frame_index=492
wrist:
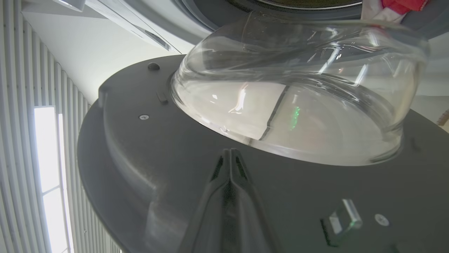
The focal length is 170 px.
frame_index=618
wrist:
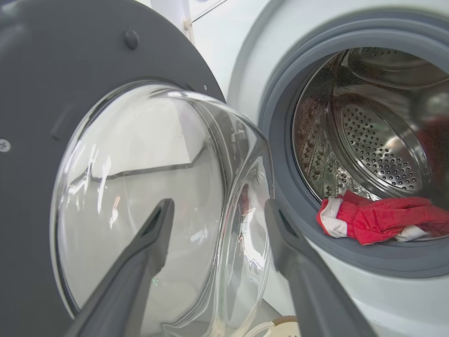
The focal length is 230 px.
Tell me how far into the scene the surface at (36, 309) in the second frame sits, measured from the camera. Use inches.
Around 4.9 in
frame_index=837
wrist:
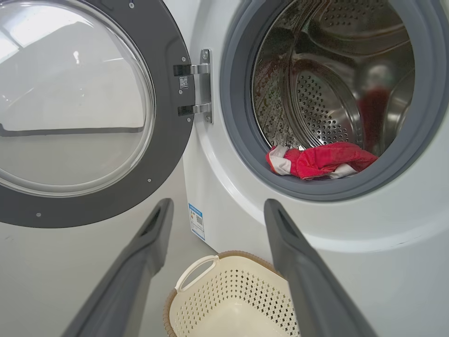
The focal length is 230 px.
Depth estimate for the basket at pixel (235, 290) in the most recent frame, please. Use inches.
Around 20.0 in
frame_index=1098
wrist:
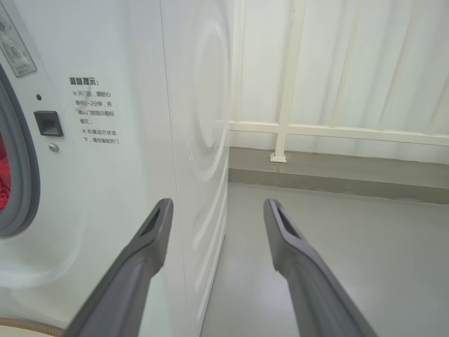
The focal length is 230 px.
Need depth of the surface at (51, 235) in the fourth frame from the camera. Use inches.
Around 9.7 in
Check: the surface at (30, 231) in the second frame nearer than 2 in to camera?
No
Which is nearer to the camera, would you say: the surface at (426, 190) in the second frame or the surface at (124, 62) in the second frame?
The surface at (124, 62) in the second frame
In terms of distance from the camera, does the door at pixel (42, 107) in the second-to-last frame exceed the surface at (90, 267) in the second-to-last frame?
No
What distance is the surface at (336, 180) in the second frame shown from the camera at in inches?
Around 24.7 in
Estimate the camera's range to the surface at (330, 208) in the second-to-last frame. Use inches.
Around 14.2 in
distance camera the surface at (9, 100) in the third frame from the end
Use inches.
Around 4.6 in
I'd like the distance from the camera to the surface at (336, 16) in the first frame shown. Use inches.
Around 10.4 in
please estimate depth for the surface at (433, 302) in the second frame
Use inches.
Around 11.1 in
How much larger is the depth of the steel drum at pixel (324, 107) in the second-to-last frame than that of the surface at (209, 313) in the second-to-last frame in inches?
Around 6.8 in
